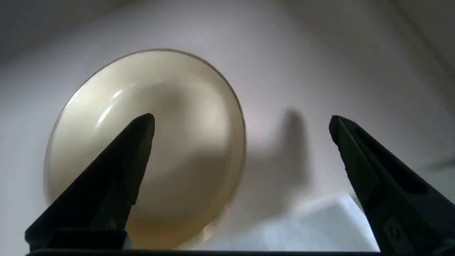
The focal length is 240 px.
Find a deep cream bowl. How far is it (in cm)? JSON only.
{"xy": [161, 82], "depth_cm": 19.2}
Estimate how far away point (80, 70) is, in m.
0.219
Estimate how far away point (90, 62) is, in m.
0.219
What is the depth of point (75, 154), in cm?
17.9
